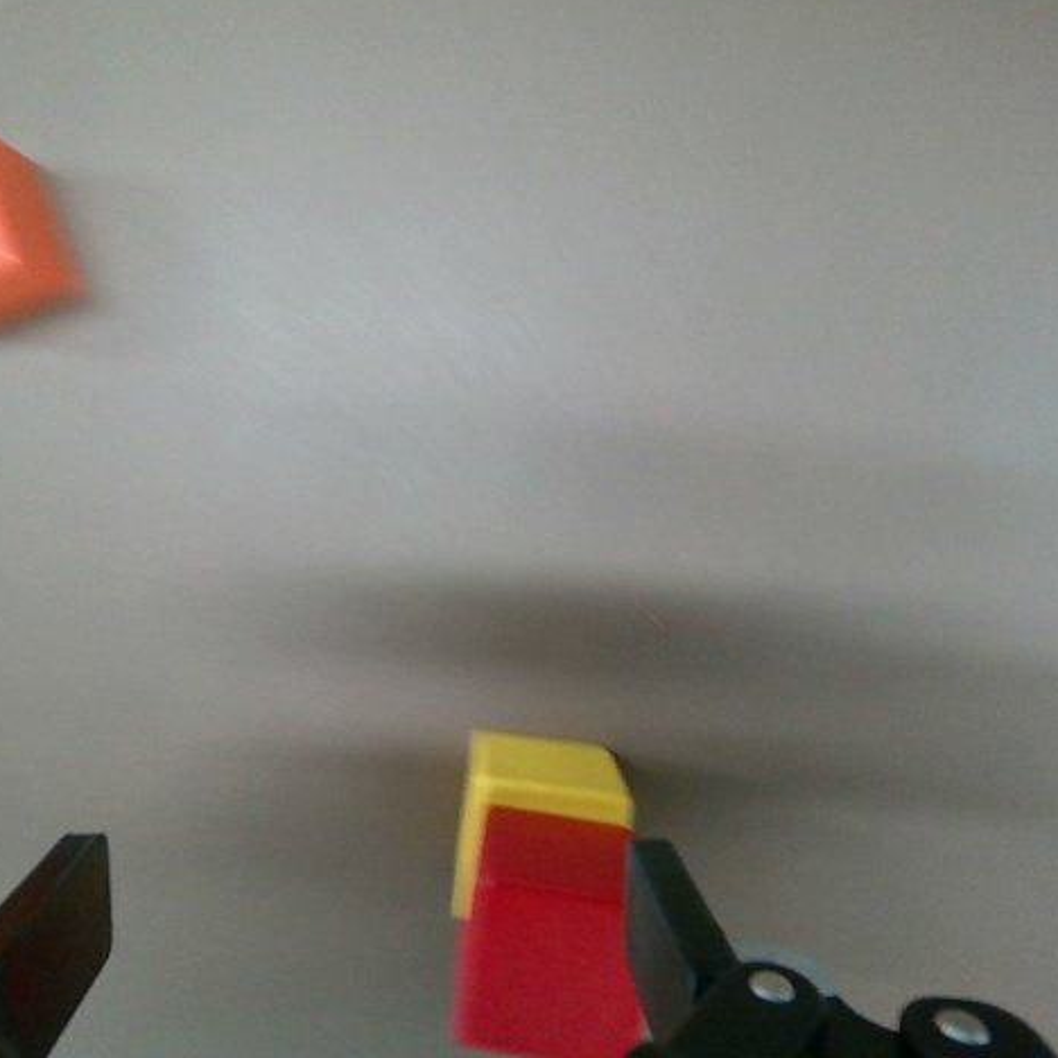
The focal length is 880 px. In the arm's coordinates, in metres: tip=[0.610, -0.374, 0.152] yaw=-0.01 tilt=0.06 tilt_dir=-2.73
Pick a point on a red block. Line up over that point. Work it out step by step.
Red block: at (545, 989)
Spot straight below the gripper: (419, 647)
Offset right in the image ≈ 0.039 m
Offset up in the image ≈ -0.076 m
Image right, in the arm's axes = (cos(yaw), sin(yaw)) = (cos(-0.01), sin(-0.01)) = (1.000, -0.010)
Image up, in the arm's axes = (-sin(yaw), cos(yaw)) = (0.010, 1.000)
Move = offset right × image right + offset up × image up = 0.039 × (1.000, -0.010) + (-0.076) × (0.010, 1.000) = (0.038, -0.076) m
New position = tip + move = (0.610, -0.374) + (0.038, -0.076) = (0.648, -0.450) m
Distance to move = √(0.038² + (-0.076)²) = 0.085 m
Lined up before the move (within 0.02 m)? 0.085 ≥ 0.02, so no
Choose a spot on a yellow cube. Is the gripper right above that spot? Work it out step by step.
Yellow cube: at (557, 776)
Spot straight below the gripper: (419, 647)
Offset right in the image ≈ 0.046 m
Offset up in the image ≈ -0.036 m
Image right, in the arm's axes = (cos(yaw), sin(yaw)) = (cos(-0.01), sin(-0.01)) = (1.000, -0.010)
Image up, in the arm's axes = (-sin(yaw), cos(yaw)) = (0.010, 1.000)
Move = offset right × image right + offset up × image up = 0.046 × (1.000, -0.010) + (-0.036) × (0.010, 1.000) = (0.046, -0.036) m
New position = tip + move = (0.610, -0.374) + (0.046, -0.036) = (0.656, -0.410) m
Distance to move = √(0.046² + (-0.036)²) = 0.058 m
Lined up (within 0.02 m)? 0.058 ≥ 0.02, so no
